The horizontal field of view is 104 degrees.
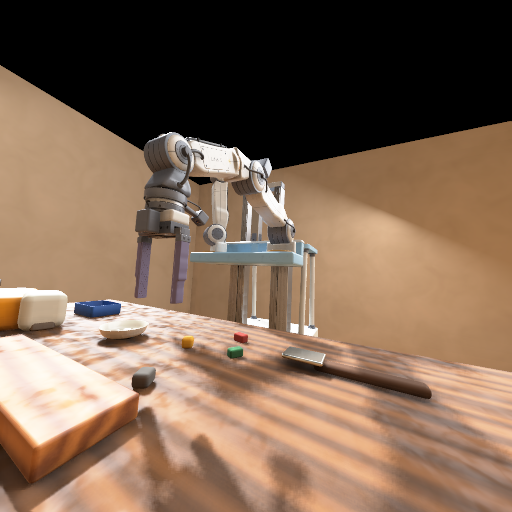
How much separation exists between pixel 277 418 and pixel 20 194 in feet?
9.470

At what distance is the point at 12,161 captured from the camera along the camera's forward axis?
1826 millimetres

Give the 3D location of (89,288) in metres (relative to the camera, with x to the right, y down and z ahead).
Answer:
(-1.986, 0.388, 2.357)

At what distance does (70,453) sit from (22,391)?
0.117 metres

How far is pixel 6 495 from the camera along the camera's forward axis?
153 mm

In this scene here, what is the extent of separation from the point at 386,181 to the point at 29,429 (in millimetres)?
3216

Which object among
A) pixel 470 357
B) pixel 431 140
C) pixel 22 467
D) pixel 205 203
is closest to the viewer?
pixel 22 467

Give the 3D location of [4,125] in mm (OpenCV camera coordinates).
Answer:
(-2270, -1178, 1784)

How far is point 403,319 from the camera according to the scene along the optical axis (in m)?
2.313

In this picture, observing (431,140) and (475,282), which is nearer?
(475,282)

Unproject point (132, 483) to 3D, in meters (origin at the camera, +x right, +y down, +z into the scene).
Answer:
(-0.104, 0.192, 0.166)

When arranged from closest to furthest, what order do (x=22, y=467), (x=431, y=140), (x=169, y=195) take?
(x=22, y=467), (x=169, y=195), (x=431, y=140)

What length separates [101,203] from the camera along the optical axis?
2466 mm

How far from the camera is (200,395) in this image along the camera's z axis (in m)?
0.289

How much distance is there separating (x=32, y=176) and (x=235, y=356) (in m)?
2.814

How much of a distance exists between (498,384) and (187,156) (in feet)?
2.283

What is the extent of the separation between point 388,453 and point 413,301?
269.6cm

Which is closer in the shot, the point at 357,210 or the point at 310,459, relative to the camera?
the point at 310,459

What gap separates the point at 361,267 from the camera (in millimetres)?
2563

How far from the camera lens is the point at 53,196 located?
2.074m

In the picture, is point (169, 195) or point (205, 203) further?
point (205, 203)

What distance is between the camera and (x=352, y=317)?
2.549 m

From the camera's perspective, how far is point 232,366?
38.4 centimetres
